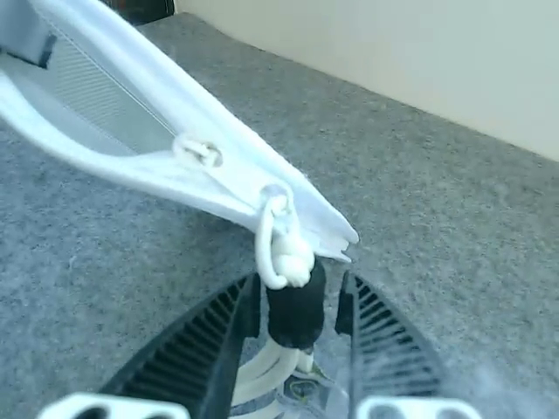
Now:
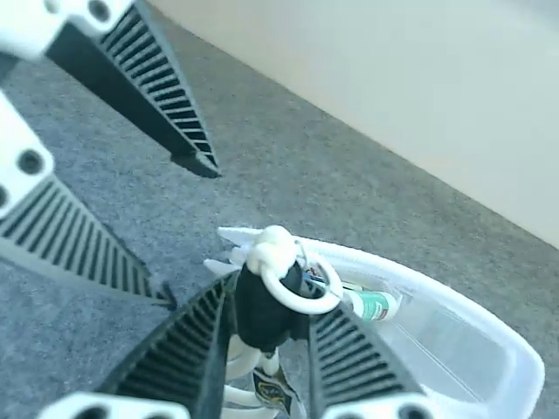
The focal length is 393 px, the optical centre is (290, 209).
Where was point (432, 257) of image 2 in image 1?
out of view
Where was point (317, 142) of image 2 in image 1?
[413, 146]
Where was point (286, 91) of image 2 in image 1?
[365, 91]
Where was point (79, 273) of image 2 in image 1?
moved
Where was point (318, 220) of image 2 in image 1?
[432, 248]
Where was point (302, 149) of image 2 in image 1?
[395, 157]
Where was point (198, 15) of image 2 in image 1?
[259, 25]
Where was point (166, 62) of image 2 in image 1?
moved
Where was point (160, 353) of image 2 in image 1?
on the gripper
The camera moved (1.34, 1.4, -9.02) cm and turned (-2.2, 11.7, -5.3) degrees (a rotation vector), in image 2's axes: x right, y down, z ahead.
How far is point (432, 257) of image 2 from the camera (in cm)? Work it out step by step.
Match in image 1: out of view, so can't triangulate
Depth ≈ 41.7 cm
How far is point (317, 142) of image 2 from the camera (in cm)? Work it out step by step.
Match in image 1: (413, 146)
Lens distortion: small
Without the rotation = (413, 146) rotated by (2.2, -11.7, 5.3) degrees = (335, 141)
Parallax in x = 335 - 317 = 18 px
Pixels from centre = 335 - 290 = 45 px
Depth = (focal length × move right - pixels from centre × move ahead) / parallax = (393 × 1.34 - 45 × (-9.02)) / 18 = (526.62 - (-405.9)) / 18 = 932.52 / 18 = 51.8 cm
